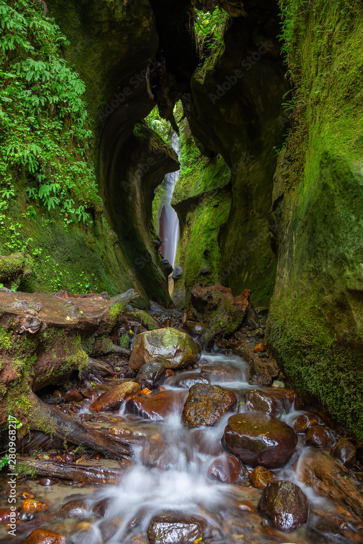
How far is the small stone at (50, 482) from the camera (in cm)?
221.5
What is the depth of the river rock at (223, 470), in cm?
263.5
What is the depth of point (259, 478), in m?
2.443
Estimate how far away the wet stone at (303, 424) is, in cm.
294.9
